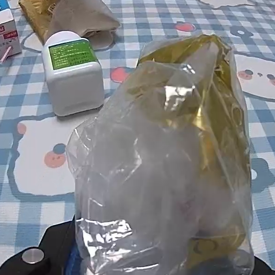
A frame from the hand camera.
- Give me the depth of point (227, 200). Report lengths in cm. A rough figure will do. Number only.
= 7
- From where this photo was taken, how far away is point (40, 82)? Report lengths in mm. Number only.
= 245
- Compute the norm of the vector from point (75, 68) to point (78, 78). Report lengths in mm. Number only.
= 7
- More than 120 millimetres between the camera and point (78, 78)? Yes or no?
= Yes
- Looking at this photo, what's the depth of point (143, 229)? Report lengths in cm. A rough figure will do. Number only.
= 8
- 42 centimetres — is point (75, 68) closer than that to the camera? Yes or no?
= Yes
